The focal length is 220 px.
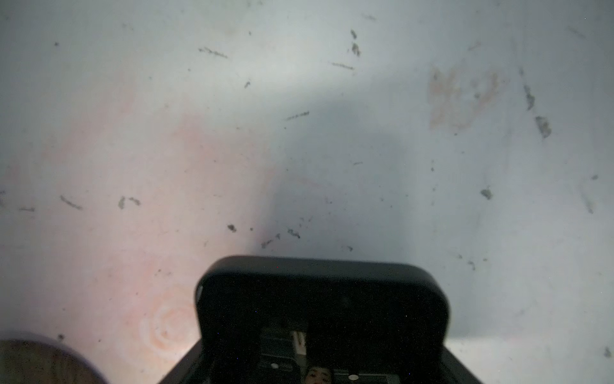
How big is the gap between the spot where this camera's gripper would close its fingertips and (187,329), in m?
0.06

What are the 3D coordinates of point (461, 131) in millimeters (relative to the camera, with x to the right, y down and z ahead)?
(62, -26, 88)

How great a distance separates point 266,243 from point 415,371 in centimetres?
6.7

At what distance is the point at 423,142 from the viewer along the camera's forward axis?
8.8 centimetres

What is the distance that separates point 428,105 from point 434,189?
0.03 metres

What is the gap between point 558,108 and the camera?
0.09 m

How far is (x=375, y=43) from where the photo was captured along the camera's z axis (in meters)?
0.08

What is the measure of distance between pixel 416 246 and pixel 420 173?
1.15 inches

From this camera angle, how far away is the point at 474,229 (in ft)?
0.30

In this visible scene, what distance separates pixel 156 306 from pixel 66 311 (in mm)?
42

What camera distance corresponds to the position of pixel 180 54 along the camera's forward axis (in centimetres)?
8.5

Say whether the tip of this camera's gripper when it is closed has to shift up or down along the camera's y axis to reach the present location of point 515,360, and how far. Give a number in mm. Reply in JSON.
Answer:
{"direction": "down", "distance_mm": 18}

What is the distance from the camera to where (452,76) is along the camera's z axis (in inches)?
3.36

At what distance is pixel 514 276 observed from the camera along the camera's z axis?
0.09 m

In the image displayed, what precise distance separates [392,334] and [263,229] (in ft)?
0.19

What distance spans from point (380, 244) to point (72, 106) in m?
0.14

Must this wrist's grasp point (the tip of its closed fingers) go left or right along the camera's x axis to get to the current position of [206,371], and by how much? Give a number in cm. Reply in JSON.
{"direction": "left", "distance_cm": 3.4}

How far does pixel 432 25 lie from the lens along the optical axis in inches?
3.28

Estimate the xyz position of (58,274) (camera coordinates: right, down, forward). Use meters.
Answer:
(-0.113, 0.031, 0.096)

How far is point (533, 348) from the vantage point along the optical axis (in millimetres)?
97

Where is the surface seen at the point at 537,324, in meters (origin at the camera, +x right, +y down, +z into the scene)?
(0.102, 0.052, 0.096)

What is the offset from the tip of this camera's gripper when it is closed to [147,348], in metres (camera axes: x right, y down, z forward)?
(-0.076, 0.014, 0.005)
